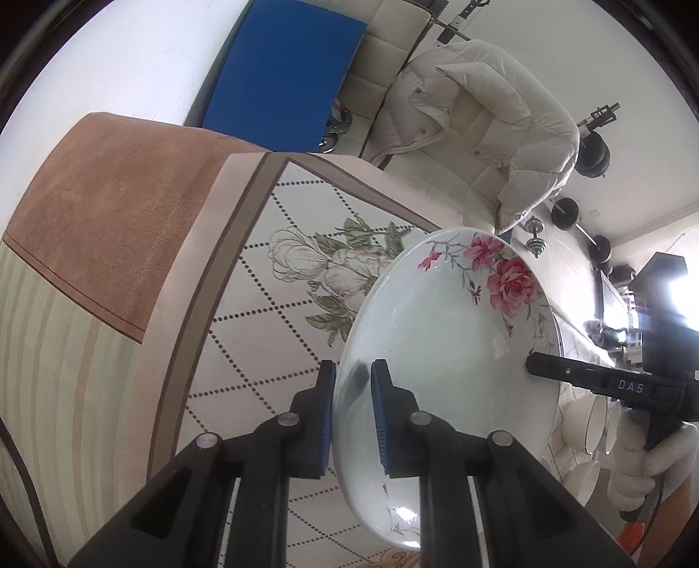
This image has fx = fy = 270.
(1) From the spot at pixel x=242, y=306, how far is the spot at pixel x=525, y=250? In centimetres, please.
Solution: About 171.6 cm apart.
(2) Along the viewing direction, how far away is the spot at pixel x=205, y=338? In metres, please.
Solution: 0.190 m.
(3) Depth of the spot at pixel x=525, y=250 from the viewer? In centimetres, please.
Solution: About 141.2 cm.
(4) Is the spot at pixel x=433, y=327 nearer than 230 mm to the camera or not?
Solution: yes
